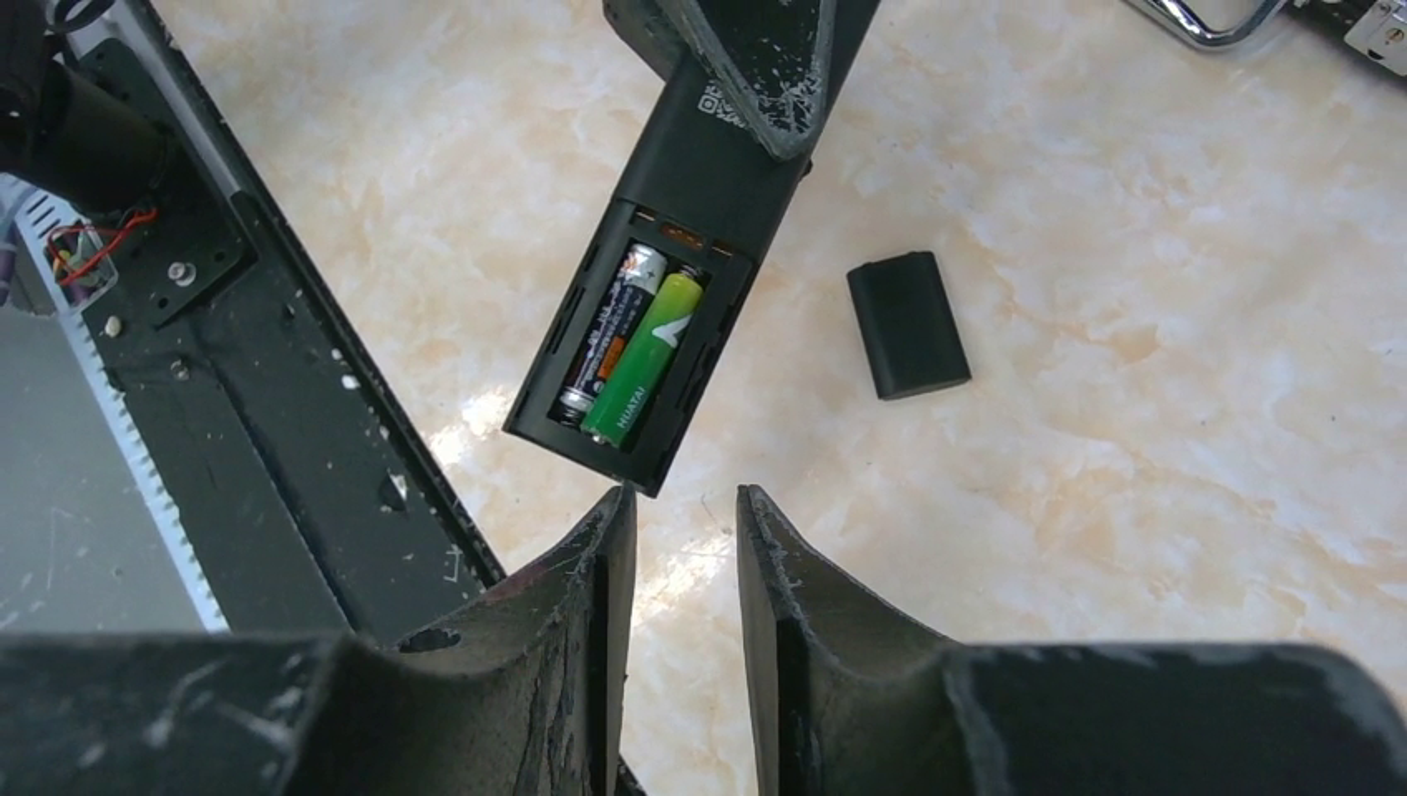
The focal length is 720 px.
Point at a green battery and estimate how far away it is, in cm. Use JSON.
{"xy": [652, 347], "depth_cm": 16.6}
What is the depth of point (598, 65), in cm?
37.9
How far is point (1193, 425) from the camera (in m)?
0.287
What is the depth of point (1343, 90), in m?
0.304
